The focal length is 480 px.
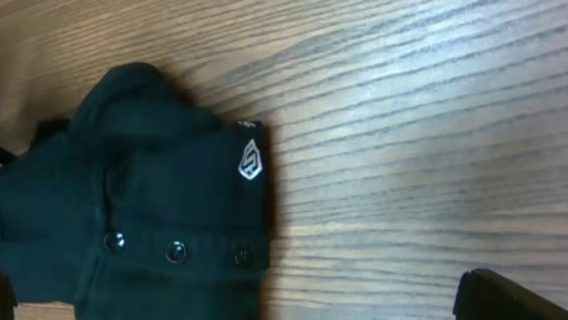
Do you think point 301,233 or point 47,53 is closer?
point 301,233

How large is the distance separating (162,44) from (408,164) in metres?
0.189

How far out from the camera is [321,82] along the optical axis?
0.303 meters

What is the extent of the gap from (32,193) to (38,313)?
7.22 inches

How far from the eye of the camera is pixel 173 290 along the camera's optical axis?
284mm

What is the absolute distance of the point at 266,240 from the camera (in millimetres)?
305

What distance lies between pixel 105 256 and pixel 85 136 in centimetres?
7.5

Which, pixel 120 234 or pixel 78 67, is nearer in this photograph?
pixel 120 234

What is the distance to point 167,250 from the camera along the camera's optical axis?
0.276 m

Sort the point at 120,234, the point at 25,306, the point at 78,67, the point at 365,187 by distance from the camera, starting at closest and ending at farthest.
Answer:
the point at 120,234 < the point at 365,187 < the point at 78,67 < the point at 25,306

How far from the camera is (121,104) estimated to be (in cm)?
28.6

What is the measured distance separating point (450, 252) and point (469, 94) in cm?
9.2

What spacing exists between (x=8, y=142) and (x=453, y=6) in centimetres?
37.3

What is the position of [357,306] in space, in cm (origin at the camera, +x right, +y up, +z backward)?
(4.5, -9.2, -31.5)

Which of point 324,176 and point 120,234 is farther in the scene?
point 324,176

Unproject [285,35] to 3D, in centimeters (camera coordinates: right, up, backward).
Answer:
(0.1, 8.1, -30.6)

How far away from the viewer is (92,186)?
0.910ft

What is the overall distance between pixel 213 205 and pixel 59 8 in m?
0.224

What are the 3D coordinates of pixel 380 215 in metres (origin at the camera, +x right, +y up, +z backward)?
(0.058, -0.033, -0.302)

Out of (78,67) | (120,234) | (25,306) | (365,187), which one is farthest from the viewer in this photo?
(25,306)

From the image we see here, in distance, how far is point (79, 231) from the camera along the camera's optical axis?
0.934 ft

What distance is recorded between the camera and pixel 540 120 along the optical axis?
26.8cm

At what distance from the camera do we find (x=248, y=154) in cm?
29.8
